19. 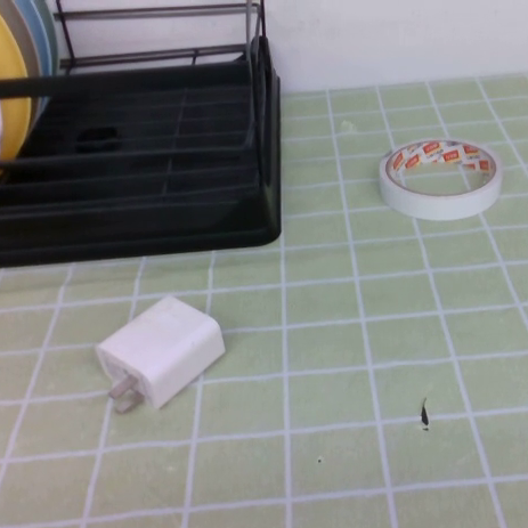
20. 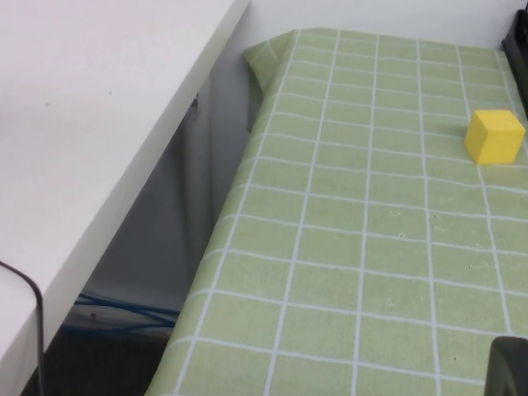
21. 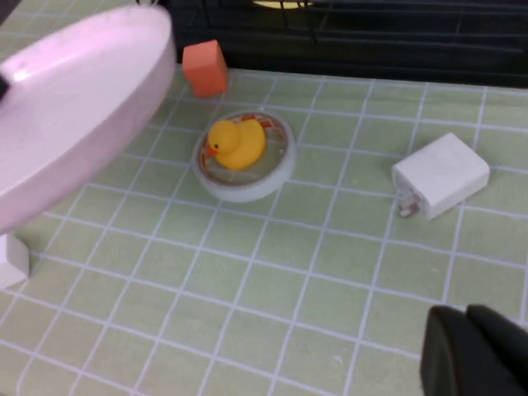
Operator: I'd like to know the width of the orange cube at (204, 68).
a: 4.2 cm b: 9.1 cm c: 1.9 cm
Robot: a
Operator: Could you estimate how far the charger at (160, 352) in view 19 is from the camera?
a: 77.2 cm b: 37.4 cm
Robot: b
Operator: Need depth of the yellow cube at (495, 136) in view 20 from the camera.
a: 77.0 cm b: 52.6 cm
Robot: b
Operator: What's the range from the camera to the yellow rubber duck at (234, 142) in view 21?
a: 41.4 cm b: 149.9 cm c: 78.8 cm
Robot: a
